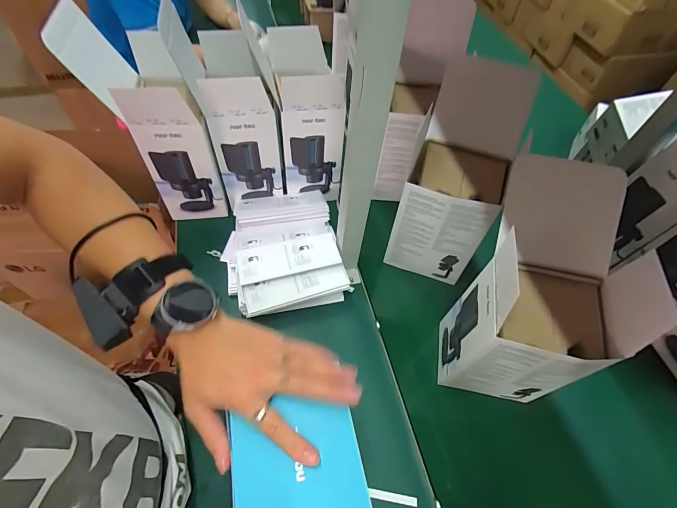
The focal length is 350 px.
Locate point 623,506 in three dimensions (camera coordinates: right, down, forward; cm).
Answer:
(48.3, 42.7, 59.1)

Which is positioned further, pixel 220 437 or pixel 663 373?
pixel 663 373

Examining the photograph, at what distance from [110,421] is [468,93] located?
2.310 ft

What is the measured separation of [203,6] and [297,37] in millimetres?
810

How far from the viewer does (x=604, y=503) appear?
1.970 feet

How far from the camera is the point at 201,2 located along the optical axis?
3.848 feet

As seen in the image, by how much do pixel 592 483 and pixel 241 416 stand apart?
2.210 ft

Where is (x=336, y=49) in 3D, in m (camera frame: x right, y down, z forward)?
(-0.006, -0.549, 0.935)

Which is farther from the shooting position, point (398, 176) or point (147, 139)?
point (398, 176)

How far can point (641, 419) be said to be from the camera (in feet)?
2.08

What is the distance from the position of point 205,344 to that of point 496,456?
63.4 cm

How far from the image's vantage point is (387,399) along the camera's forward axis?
0.58 m

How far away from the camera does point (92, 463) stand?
28.9 cm

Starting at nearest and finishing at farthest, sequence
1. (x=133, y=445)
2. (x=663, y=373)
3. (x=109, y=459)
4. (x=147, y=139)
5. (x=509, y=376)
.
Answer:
(x=109, y=459) < (x=133, y=445) < (x=509, y=376) < (x=147, y=139) < (x=663, y=373)

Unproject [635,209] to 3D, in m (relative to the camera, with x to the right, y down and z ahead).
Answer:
(0.537, -0.081, 0.629)

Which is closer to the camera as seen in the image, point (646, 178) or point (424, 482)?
point (424, 482)

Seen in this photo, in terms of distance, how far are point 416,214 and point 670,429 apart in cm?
59.1

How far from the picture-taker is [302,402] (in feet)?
1.07

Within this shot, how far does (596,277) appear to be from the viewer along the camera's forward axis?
453 millimetres

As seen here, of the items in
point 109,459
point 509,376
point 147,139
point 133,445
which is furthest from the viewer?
point 147,139

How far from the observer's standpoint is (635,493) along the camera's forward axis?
1.951 ft

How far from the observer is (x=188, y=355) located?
1.051 ft

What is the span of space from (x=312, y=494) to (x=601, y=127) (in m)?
0.89
